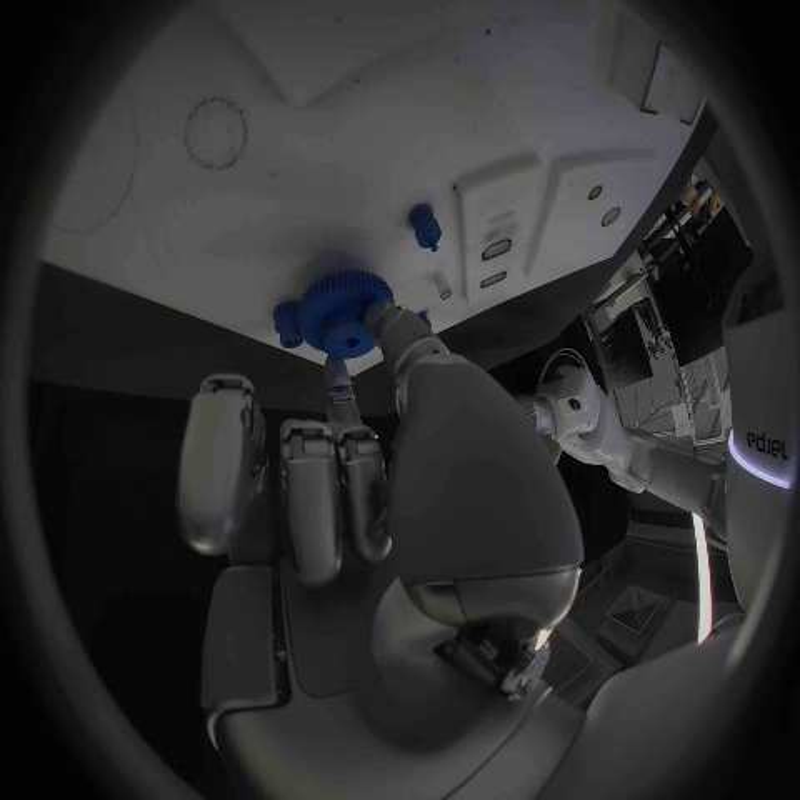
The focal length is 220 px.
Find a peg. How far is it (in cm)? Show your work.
Pixel: (425, 225)
Opposite edges: (415, 207), (436, 251)
Size in pixels = sqrt((436 - 415)^2 + (251 - 207)^2) = 49 px
Physical size ≈ 2.3 cm
Depth = focal length * physical size / size in pixels = 220 * 2.3 / 49 = 10.3 cm
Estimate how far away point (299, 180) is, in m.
0.073
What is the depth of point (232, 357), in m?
0.164
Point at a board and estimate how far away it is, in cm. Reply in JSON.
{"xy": [334, 150], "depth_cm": 6.7}
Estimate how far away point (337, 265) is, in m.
0.126
